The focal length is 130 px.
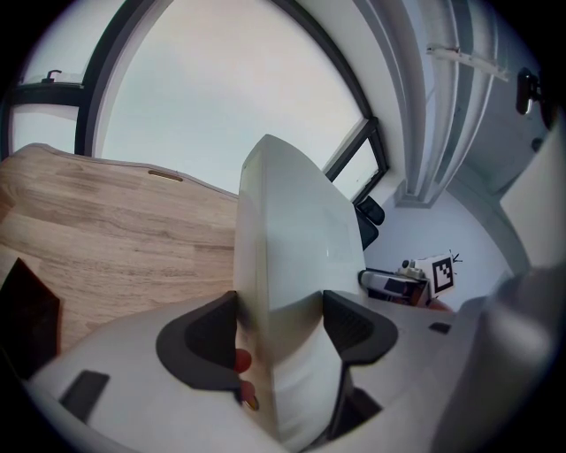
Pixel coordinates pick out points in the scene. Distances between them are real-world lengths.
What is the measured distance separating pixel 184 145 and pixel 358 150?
143.5 centimetres

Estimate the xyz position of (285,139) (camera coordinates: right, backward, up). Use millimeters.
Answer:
(26, -830, 597)

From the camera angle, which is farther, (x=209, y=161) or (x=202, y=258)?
(x=209, y=161)

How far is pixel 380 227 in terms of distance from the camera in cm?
224.3

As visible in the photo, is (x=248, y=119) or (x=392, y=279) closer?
(x=392, y=279)

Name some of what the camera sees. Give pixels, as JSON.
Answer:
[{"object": "laptop", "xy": [292, 231]}]

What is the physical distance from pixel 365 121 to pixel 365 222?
955 millimetres

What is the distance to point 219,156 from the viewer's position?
2.384ft

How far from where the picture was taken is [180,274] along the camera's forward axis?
197 mm

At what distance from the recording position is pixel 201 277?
0.716 feet

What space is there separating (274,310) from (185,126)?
890 mm

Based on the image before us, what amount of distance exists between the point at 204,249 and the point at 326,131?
3.769ft

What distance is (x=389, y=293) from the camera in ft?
0.522

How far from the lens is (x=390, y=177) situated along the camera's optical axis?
4.837ft

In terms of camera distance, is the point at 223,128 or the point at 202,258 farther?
the point at 223,128

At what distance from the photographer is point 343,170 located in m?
1.224

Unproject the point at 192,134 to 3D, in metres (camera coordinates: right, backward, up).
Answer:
(-0.488, -0.569, 0.499)

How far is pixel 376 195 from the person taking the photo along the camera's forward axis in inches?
63.05
